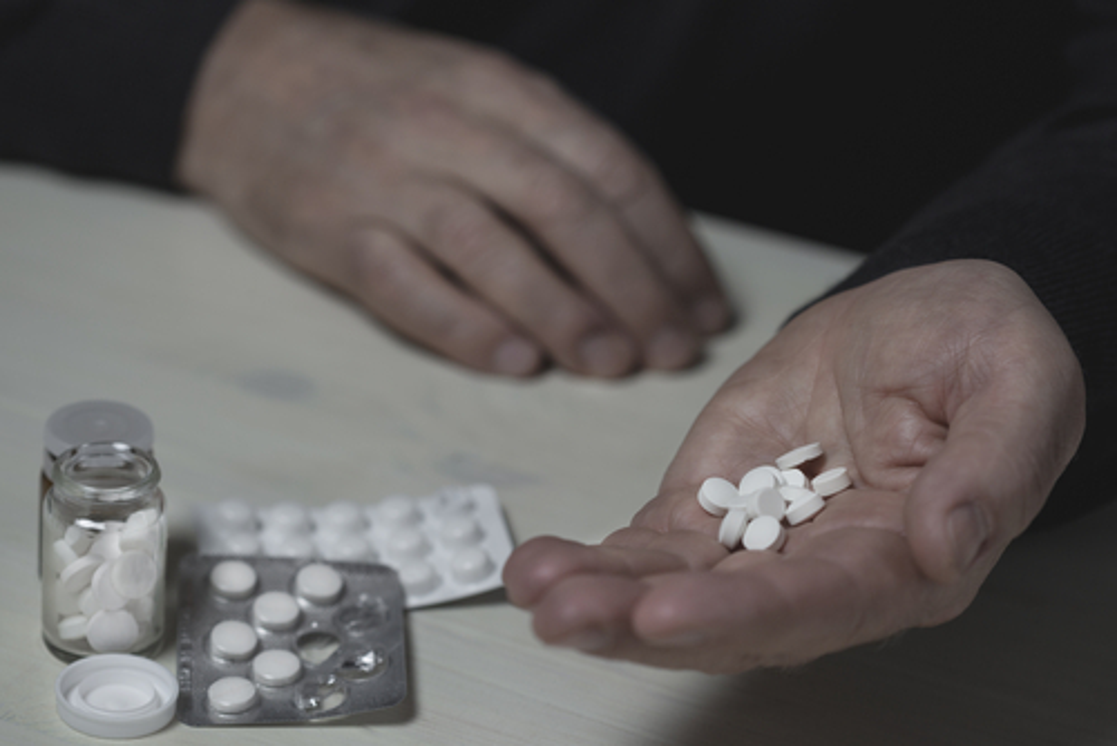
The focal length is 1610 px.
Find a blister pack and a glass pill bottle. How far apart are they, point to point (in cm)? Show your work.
Blister pack: at (287, 639), depth: about 40.6 cm
Glass pill bottle: at (103, 552), depth: about 38.9 cm
Difference in the image plane: about 4.8 cm
Depth difference = 40.6 - 38.9 = 1.7 cm
Distance = sqrt(difference in the image plane^2 + depth difference^2) = sqrt(4.8^2 + 1.7^2) = 5.1 cm
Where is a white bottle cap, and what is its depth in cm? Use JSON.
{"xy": [117, 695], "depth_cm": 38.0}
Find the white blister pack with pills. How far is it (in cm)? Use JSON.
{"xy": [378, 534], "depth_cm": 44.9}
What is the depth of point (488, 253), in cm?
56.6
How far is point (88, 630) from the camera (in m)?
0.387
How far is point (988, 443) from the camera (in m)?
0.343
